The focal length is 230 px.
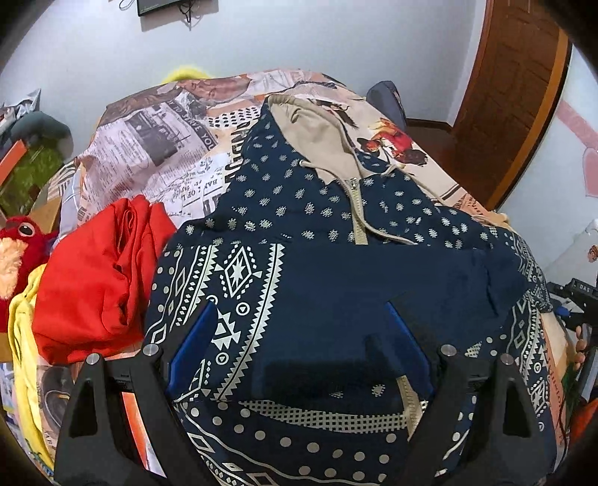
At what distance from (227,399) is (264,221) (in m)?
0.169

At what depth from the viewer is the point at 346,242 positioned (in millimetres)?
233

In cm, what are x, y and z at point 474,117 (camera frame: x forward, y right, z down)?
(127.0, 144.1, -102.2)

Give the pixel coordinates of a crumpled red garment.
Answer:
(93, 277)

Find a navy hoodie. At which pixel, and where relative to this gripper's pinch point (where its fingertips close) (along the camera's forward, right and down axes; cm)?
[374,269], offset (8.4, 7.3, -0.7)

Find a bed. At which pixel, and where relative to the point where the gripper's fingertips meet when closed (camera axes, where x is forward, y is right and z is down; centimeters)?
(157, 150), offset (22.5, -27.4, -21.1)

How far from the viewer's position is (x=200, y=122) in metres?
0.420

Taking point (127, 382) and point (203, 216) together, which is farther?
point (203, 216)

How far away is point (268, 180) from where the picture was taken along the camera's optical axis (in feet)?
0.858

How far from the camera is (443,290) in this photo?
20.7 cm

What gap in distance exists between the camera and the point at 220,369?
0.505ft

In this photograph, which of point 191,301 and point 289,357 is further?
point 191,301

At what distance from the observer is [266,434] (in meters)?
0.118

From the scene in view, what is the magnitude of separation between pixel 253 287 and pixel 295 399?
10.2 centimetres

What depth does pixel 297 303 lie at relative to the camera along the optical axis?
0.190 m

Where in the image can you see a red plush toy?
(19, 243)

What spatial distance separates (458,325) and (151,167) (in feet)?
1.729

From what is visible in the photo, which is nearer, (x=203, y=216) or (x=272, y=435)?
(x=272, y=435)

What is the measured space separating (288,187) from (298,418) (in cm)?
22.1

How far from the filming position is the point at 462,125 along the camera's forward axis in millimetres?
1426

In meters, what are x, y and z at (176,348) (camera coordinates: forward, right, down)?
(0.072, -0.047, 0.041)
